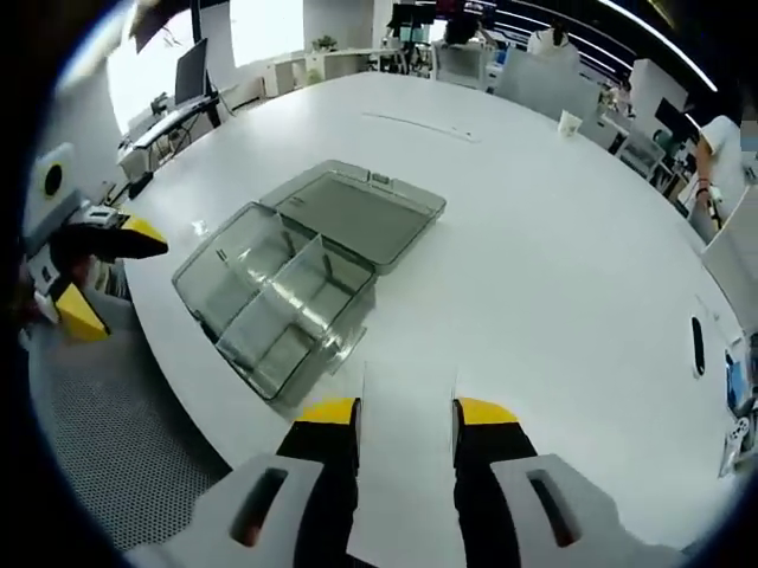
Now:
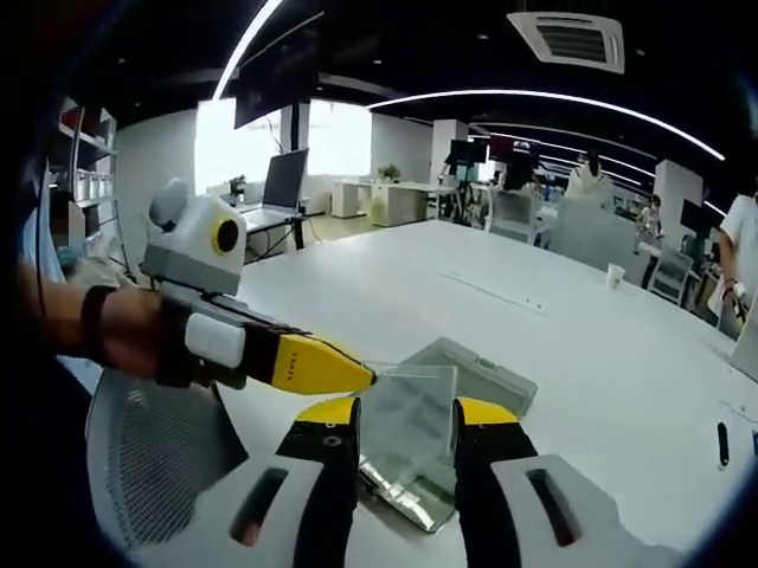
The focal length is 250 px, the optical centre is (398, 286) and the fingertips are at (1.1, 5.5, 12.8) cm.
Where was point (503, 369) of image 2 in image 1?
[401, 183]
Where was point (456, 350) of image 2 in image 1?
[345, 171]
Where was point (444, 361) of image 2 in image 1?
[330, 184]
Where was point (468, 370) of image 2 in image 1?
[356, 190]
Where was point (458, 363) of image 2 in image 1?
[346, 184]
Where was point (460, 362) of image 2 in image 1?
[348, 183]
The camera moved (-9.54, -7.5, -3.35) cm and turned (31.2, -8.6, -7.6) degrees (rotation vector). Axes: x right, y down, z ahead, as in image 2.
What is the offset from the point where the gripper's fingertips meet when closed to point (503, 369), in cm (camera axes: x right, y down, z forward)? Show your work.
In image 1: (401, 183)
Lens distortion: too large to triangulate
Depth by eye ≈ 31.2 cm
Right of the camera ≈ 14.6 cm
Down from the camera ≈ 11.5 cm
From the fingertips = (right, down, depth) - fingertips = (14.6, 11.5, 31.2) - (1.1, 5.5, 12.8) = (13.5, 6.0, 18.4) cm
Between the fingers? no
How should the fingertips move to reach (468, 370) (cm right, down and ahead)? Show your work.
In image 1: (356, 190)
Lens distortion: too large to triangulate
Depth by eye ≈ 32.6 cm
Right of the camera ≈ 9.8 cm
Down from the camera ≈ 11.8 cm
From the fingertips = (right, down, depth) - fingertips = (9.8, 11.8, 32.6) - (1.1, 5.5, 12.8) = (8.7, 6.3, 19.8) cm
Between the fingers? no
